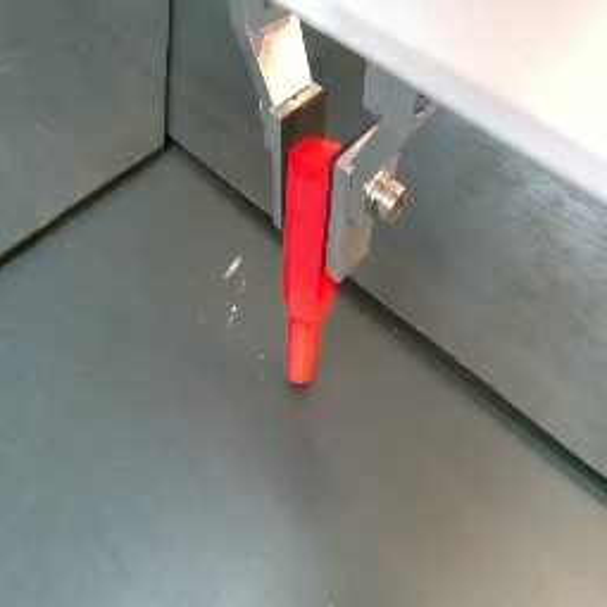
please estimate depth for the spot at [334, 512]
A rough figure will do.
0.17 m
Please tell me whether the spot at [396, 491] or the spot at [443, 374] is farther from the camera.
the spot at [443, 374]
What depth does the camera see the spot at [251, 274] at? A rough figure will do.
0.25 m
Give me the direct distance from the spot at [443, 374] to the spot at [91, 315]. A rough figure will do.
0.21 m
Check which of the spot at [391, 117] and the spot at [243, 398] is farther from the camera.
the spot at [243, 398]
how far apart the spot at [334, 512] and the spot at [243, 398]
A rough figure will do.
0.06 m
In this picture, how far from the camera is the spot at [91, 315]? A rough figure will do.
0.22 m
